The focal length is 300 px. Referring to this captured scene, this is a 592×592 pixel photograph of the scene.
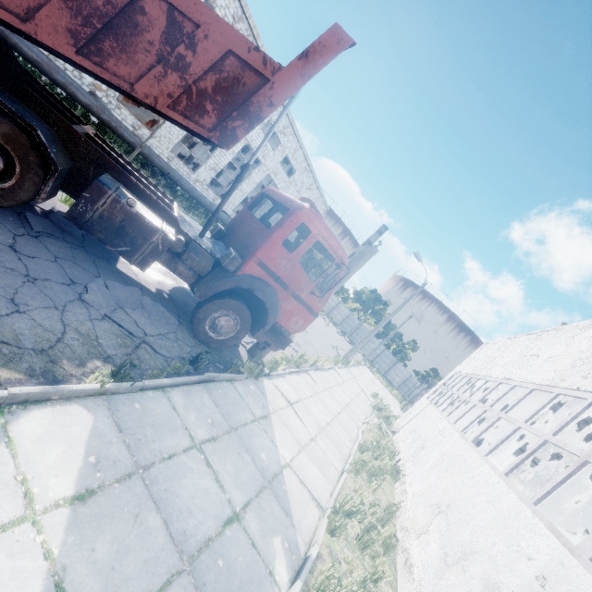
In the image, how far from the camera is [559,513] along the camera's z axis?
36875mm

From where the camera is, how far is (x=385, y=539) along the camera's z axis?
20.1 ft

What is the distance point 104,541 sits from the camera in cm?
247

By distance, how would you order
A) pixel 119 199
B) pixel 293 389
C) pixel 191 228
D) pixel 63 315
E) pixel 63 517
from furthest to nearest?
pixel 293 389 > pixel 191 228 > pixel 119 199 > pixel 63 315 > pixel 63 517

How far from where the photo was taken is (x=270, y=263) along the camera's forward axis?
6062 millimetres

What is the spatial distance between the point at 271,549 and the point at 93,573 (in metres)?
2.24

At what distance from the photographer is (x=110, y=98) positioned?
667 inches

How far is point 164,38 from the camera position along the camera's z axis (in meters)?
3.97

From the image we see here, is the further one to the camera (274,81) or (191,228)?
(191,228)

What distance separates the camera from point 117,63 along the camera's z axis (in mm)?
3924

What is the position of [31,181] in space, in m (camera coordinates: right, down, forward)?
(-3.82, -1.65, 4.29)

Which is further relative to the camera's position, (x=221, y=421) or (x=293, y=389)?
(x=293, y=389)

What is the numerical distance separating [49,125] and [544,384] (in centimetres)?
1184

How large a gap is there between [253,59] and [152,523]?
234 inches

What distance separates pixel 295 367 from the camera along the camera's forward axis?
1117 centimetres

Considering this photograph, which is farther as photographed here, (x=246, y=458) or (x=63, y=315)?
(x=246, y=458)

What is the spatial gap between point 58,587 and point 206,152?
137 feet

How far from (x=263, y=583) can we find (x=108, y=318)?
4098 mm

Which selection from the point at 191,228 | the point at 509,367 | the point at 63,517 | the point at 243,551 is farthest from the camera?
the point at 509,367

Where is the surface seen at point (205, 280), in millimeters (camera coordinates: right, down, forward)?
(-1855, -314, 6090)

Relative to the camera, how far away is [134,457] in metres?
3.25

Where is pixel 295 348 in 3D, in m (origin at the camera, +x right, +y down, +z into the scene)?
(-0.02, 2.40, 13.59)

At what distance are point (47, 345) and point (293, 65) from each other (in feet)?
17.0
